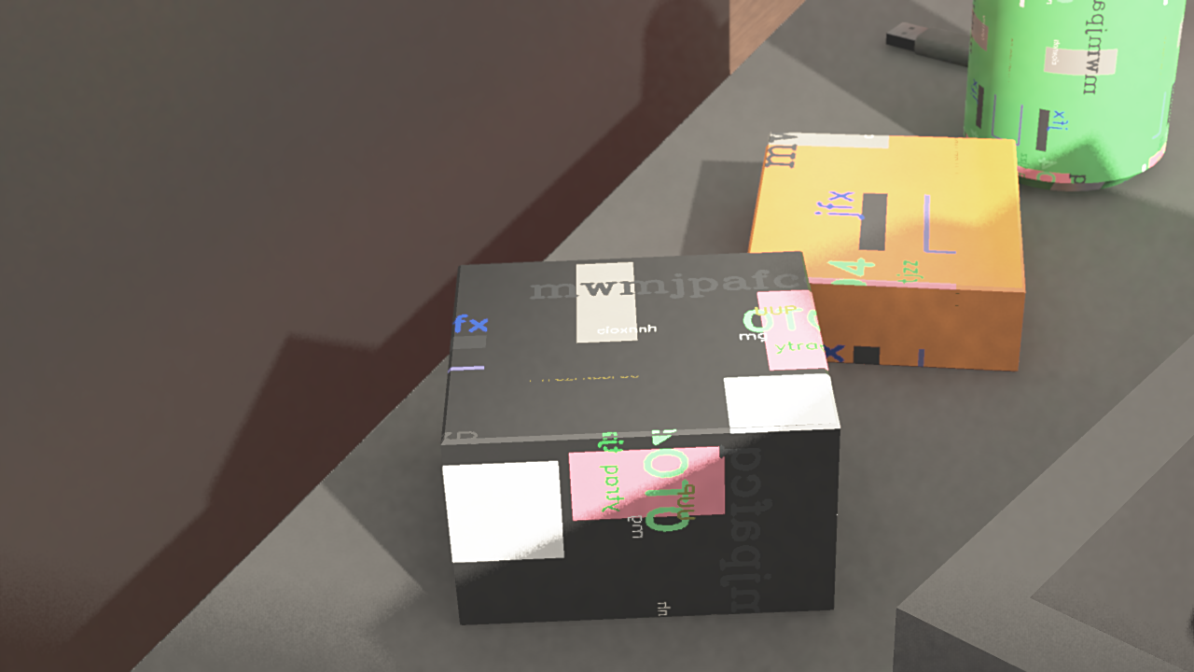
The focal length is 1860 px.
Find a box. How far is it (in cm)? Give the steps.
Position in the image: (639, 440)
Opposite edges: (440, 445), (839, 429)
Size in pixels = sqrt((839 - 440)^2 + (445 - 429)^2) = 399 px
Physical size: about 8.4 cm
Depth = focal length * physical size / size in pixels = 1860 * 8.4 / 399 = 39.2 cm
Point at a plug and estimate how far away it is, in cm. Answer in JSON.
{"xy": [931, 43], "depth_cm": 65.6}
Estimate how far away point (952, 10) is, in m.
0.696
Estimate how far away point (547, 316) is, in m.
0.429
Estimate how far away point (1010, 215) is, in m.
0.511
